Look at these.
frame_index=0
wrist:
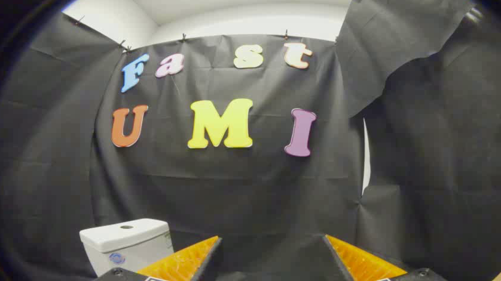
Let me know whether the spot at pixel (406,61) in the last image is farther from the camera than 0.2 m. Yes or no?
yes
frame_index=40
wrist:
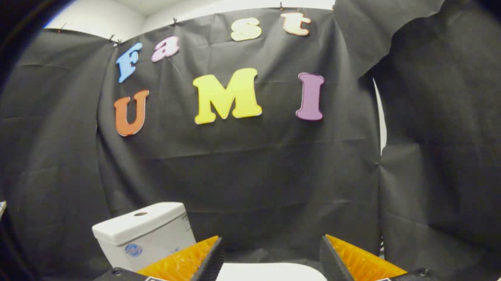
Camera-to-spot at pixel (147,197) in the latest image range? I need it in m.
Looks like 1.075 m.
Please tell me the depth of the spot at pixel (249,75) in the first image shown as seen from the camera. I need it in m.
Estimated at 1.171 m.
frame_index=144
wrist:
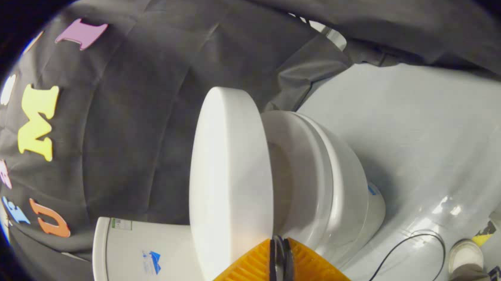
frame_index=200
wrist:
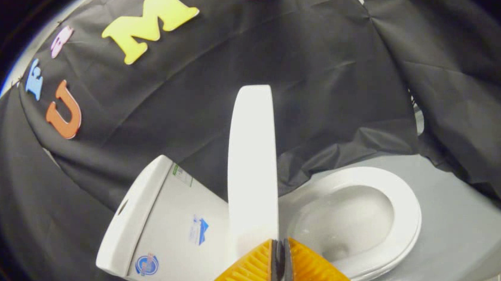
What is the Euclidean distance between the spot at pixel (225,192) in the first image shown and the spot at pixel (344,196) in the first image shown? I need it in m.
I'd say 0.668 m.
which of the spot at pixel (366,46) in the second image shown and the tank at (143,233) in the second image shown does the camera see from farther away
Probably the spot at pixel (366,46) in the second image shown.
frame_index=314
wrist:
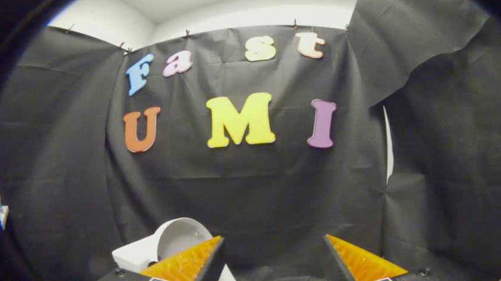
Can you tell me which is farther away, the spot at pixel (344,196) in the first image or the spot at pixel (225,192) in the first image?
Farther: the spot at pixel (225,192) in the first image
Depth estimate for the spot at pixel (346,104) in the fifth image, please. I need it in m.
0.990 m, roughly.
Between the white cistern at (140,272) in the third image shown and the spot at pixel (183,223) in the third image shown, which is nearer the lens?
The closer one is the white cistern at (140,272) in the third image shown.
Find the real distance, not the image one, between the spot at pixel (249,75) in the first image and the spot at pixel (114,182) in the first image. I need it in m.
Around 1.198 m, point to point.
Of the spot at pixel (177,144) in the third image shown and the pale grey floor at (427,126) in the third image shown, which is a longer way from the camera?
The spot at pixel (177,144) in the third image shown lies farther out.
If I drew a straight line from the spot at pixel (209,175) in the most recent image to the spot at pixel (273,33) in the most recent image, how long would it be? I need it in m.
I get 1.168 m.
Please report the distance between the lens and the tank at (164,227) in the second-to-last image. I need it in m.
0.326 m, roughly.
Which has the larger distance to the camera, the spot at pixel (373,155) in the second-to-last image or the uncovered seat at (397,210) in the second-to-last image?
The spot at pixel (373,155) in the second-to-last image is more distant.
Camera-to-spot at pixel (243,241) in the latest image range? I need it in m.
I'd estimate 1.050 m.
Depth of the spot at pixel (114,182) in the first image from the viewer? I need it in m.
1.038 m or so.
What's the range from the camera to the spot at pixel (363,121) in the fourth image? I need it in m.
It's roughly 0.948 m from the lens.
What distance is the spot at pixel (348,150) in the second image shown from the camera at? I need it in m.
The camera is 0.917 m from the spot at pixel (348,150) in the second image shown.
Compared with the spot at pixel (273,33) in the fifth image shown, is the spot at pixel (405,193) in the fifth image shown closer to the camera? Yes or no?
yes
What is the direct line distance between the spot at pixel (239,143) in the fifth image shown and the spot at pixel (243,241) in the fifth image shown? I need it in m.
0.699 m
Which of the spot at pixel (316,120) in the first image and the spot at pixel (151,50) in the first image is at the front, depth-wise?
The spot at pixel (316,120) in the first image is nearer the lens.
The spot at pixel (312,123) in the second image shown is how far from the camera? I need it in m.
That's 0.991 m.
